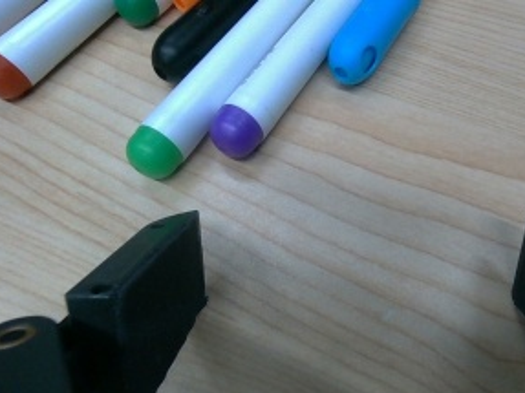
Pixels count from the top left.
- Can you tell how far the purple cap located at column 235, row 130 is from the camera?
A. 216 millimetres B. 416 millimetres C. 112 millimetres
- C
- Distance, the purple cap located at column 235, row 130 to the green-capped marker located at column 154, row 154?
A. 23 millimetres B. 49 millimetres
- A
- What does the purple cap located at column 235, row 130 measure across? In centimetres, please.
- 1.4 centimetres
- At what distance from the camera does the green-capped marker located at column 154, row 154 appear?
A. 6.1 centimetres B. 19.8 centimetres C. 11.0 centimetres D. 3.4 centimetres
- C
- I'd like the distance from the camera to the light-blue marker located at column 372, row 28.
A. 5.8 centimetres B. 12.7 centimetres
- B
